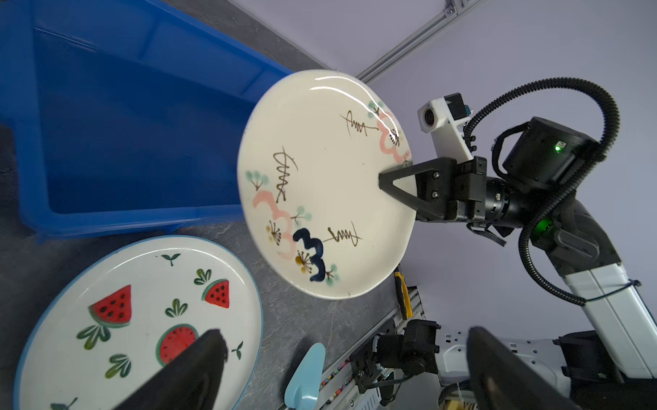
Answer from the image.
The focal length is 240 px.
dist the cream plate located at (327, 171) to the spot at pixel (60, 167):
0.267 meters
dist the spot at pixel (352, 403) to the spot at pixel (483, 198):
0.429 meters
dist the spot at pixel (104, 112) to the spot at pixel (514, 270):
0.897 meters
dist the spot at pixel (392, 226) to the spot at pixel (248, 214):
0.160 meters
farther object (the spot at pixel (60, 167) | the spot at pixel (104, 112)):
The spot at pixel (104, 112)
the cream plate located at (327, 171) observed depth:
0.236 meters
distance from camera to the spot at pixel (352, 403):
0.459 meters
